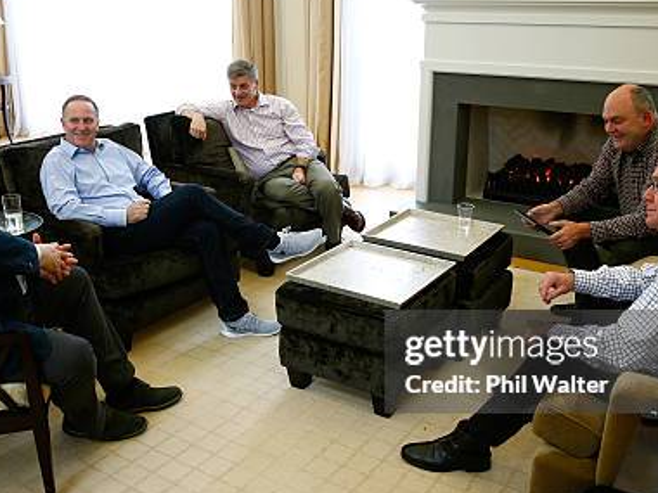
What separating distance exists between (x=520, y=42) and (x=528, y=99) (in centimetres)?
31

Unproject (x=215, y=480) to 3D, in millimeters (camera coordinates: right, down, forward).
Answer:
(-347, 714, 2111)

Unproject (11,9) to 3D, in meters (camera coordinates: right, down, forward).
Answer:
(-3.05, -2.28, 6.51)

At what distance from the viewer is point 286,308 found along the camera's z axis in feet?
8.14

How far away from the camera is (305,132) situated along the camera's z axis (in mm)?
3953

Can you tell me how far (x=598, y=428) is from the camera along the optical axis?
1748 mm

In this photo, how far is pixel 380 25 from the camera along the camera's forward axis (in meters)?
4.78

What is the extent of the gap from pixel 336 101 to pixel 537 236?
189 centimetres

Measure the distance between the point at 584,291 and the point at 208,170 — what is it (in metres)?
2.03

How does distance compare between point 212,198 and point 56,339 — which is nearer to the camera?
point 56,339

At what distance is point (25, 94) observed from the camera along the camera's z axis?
6772 mm

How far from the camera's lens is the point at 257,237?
9.99ft

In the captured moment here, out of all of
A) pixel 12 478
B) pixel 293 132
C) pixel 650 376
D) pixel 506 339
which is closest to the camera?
pixel 650 376

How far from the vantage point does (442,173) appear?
14.1 feet

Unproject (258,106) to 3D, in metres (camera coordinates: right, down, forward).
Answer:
(-0.39, -0.78, 3.87)

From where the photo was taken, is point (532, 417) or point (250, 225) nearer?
point (532, 417)

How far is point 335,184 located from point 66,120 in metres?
1.43

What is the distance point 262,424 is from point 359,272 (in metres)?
0.66

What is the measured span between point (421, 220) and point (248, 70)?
1.30 m

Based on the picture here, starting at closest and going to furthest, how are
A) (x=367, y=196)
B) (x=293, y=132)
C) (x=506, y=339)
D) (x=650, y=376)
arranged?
(x=650, y=376) < (x=506, y=339) < (x=293, y=132) < (x=367, y=196)

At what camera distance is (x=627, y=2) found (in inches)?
136

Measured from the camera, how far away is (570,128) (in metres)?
4.22

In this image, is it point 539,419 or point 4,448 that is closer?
point 539,419
